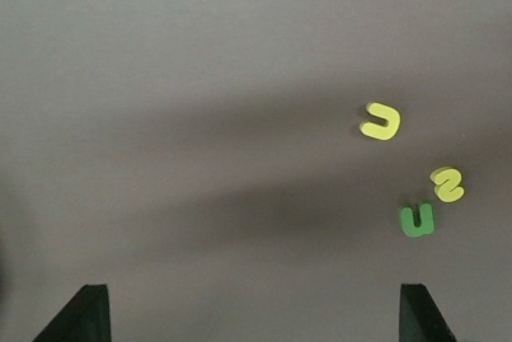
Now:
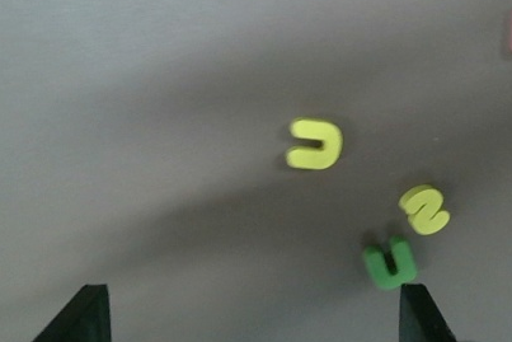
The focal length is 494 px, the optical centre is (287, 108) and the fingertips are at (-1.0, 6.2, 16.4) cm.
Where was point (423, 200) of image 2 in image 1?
[448, 176]
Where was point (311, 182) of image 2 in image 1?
[373, 149]
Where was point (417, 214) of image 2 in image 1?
[441, 185]
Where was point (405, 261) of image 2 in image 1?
[427, 218]
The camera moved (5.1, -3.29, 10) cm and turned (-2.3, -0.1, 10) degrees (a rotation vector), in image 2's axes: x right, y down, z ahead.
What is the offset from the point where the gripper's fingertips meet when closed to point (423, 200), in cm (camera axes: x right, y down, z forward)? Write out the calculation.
In image 1: (448, 176)
Lens distortion: small
Without the rotation = (448, 176) rotated by (2.3, 0.1, -10) degrees = (456, 127)
Disparity in y = 127 - 200 = -73 px
Pixels from centre = 127 - 108 = 19 px
Depth = (focal length * move down - pixels from centre * move ahead) / disparity = (494 * (-3.29) - 19 * 10) / (-73) = (-1625.26 - 190) / (-73) = -1815.26 / (-73) = 24.9 cm
Right of the camera = (x - centre x) * depth / focal length = (423 - 287) * 24.9 / 494 = 6.9 cm
Down from the camera = (y - centre y) * depth / focal length = (200 - 108) * 24.9 / 494 = 4.6 cm
Offset = (right, down, depth) - fingertips = (6.9, 4.6, 24.9) - (-1.0, 6.2, 16.4) = (7.9, -1.6, 8.5) cm
Between the fingers? no
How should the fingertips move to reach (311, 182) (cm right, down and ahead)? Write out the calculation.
In image 1: (373, 149)
Lens distortion: small
Without the rotation = (373, 149) rotated by (2.3, 0.1, -10) degrees = (378, 114)
Disparity in y = 114 - 182 = -68 px
Pixels from centre = 114 - 108 = 6 px
Depth = (focal length * move down - pixels from centre * move ahead) / disparity = (494 * (-3.29) - 6 * 10) / (-68) = (-1625.26 - 60) / (-68) = -1685.26 / (-68) = 24.8 cm
Right of the camera = (x - centre x) * depth / focal length = (311 - 287) * 24.8 / 494 = 1.2 cm
Down from the camera = (y - centre y) * depth / focal length = (182 - 108) * 24.8 / 494 = 3.7 cm
Offset = (right, down, depth) - fingertips = (1.2, 3.7, 24.8) - (-1.0, 6.2, 16.4) = (2.2, -2.5, 8.4) cm
Between the fingers? no
